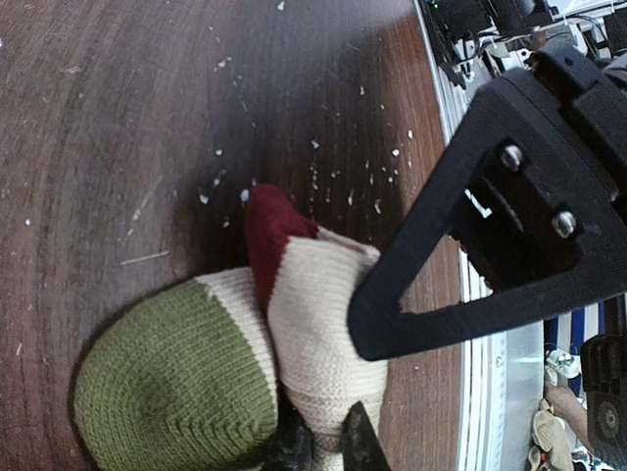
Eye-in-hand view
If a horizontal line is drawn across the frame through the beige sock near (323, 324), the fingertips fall below it.
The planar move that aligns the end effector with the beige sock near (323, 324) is 0 cm left and 4 cm up.
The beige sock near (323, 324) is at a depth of 8 cm.
